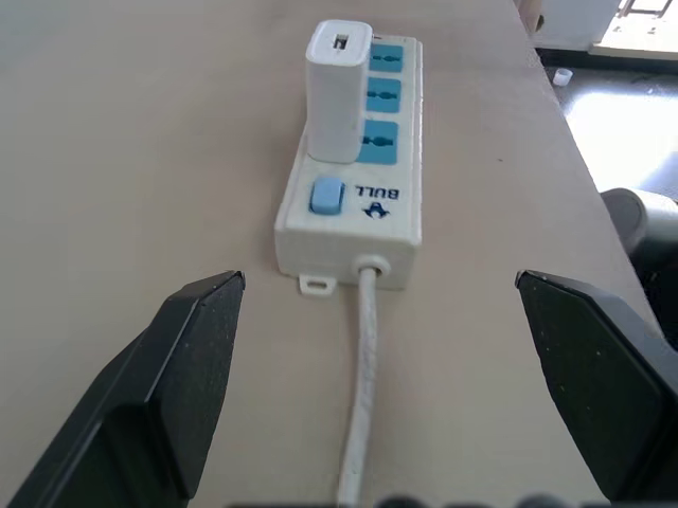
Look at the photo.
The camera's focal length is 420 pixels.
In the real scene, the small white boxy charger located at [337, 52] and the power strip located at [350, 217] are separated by 60 mm, point to point.
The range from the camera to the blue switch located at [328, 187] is 165 mm.
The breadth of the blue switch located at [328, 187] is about 12 mm.
